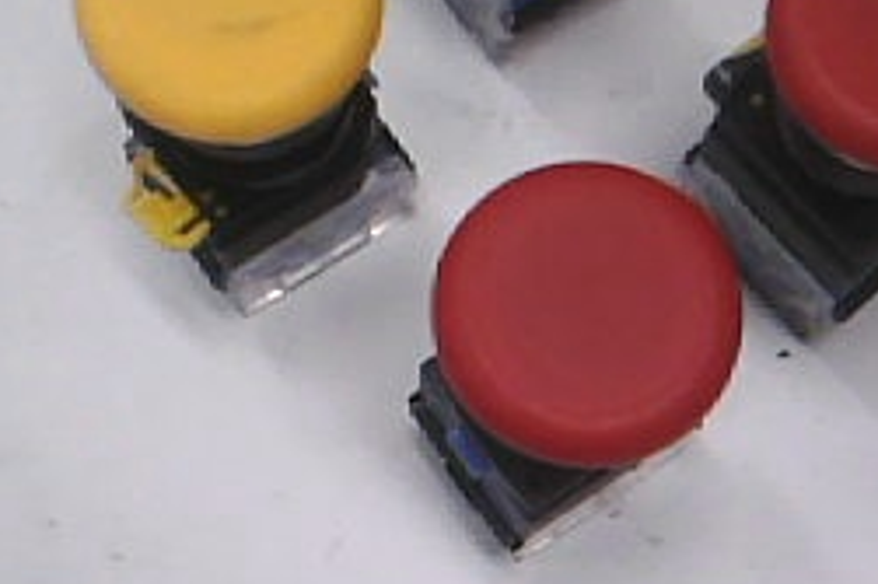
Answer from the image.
Which vertical edge of the picture, right or left, is nearest to the red button seen at (585, 292)?
Answer: right
If you stood in front of the camera facing into its lens, which hand would be on the side of the red button seen at (585, 292): left or right?
Answer: left
